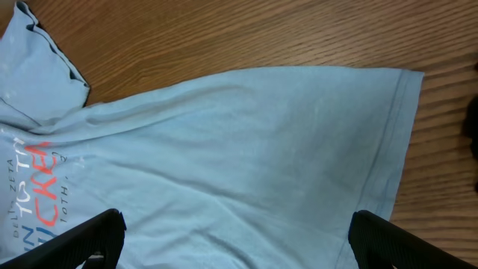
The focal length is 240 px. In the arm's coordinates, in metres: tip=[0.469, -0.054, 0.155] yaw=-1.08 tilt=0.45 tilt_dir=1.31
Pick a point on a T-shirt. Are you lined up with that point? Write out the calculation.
T-shirt: at (223, 149)
Going straight down, the gripper lands at: (291, 149)
Error right in the picture ≈ -0.075 m
Error up in the picture ≈ -0.006 m
Picture right, in the arm's axes = (cos(yaw), sin(yaw)) = (cos(-1.08), sin(-1.08)) = (0.471, -0.882)
Picture up, in the arm's axes = (-sin(yaw), cos(yaw)) = (0.882, 0.471)
Move = error right · picture right + error up · picture up = -0.075 · (0.471, -0.882) + (-0.006) · (0.882, 0.471) = (-0.041, 0.063) m
New position = tip + move = (0.469, -0.054) + (-0.041, 0.063) = (0.428, 0.009) m
Distance to move = √((-0.041)² + 0.063²) = 0.075 m
Lined up (within 0.02 m)? 0.075 ≥ 0.02, so no
